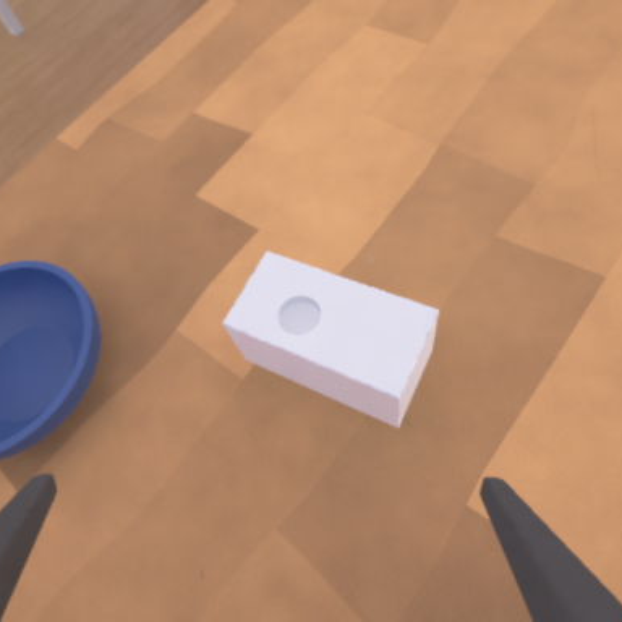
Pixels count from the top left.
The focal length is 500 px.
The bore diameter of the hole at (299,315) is 16 mm.
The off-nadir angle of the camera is 29°.
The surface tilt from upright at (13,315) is 57°.
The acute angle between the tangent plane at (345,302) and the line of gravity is 90°.
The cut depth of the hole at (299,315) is 5 mm.
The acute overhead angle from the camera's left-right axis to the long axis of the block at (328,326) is 27°.
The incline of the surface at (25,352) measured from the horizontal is 0°.
